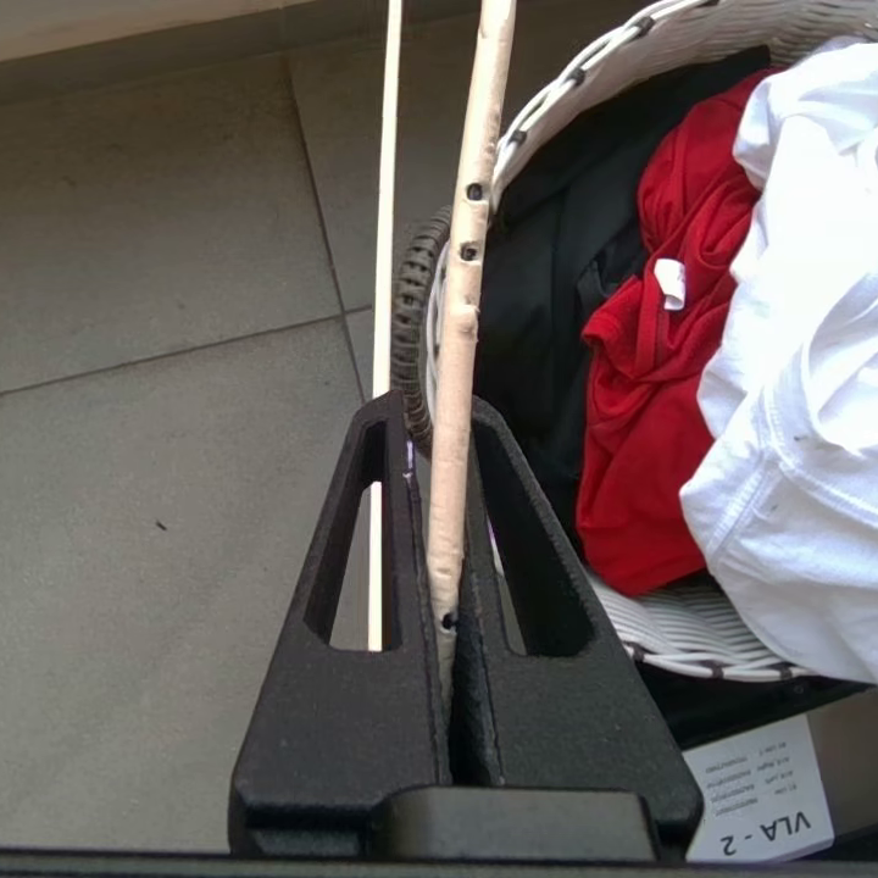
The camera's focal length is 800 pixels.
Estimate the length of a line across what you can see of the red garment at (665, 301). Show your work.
Physical size: about 26.5 cm
Edge pixels: (622, 592), (694, 107)
Size in the image = sqrt((694 - 622)^2 + (592 - 107)^2) = 490 px
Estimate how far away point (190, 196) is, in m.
0.69
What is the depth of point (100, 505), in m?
0.70
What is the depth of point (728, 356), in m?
0.34
